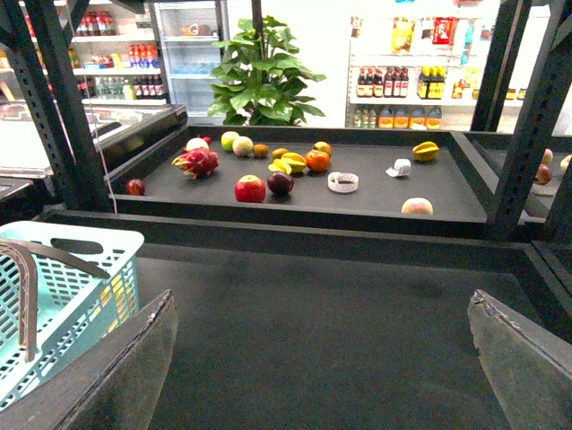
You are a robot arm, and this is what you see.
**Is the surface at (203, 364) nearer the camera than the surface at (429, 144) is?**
yep

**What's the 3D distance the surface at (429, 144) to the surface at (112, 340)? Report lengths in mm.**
1382

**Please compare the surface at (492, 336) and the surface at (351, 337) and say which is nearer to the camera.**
surface at (492, 336)

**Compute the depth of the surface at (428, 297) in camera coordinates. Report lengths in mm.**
712

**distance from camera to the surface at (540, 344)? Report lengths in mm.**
75

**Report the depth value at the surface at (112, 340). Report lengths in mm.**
76

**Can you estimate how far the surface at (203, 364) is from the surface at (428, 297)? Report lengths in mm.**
447

